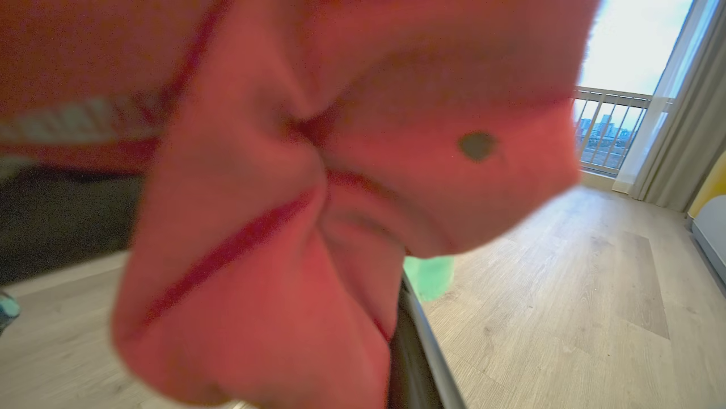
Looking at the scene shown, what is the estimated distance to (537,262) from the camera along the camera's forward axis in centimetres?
126.0

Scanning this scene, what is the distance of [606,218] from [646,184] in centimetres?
117.9

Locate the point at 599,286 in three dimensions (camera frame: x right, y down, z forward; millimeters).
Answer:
(975, 334, 1136)

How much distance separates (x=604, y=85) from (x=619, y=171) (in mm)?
884

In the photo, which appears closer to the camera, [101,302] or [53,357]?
[53,357]

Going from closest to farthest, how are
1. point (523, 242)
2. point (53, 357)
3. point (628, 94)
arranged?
point (53, 357) < point (523, 242) < point (628, 94)

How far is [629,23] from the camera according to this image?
2498mm

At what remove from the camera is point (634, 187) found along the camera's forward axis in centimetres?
262.6

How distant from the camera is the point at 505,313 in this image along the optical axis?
3.028 ft

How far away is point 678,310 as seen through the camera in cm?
103.0

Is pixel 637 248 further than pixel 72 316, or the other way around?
pixel 637 248

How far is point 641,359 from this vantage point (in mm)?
789

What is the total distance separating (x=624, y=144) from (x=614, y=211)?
112.4 cm

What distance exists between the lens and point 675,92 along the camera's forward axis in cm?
237.8

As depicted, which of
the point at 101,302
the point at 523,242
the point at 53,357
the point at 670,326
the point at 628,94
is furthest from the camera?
the point at 628,94

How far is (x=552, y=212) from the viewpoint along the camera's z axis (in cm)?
193.2

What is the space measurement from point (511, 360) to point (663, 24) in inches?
135.86

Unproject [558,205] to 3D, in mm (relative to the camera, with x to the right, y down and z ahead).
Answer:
(1445, 9, 2066)

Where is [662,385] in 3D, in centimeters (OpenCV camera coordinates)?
(80.4, 48.7, 70.7)

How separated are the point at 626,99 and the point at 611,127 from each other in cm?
28.7

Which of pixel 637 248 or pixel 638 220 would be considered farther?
pixel 638 220

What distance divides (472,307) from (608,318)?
494 mm

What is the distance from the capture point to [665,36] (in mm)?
2355
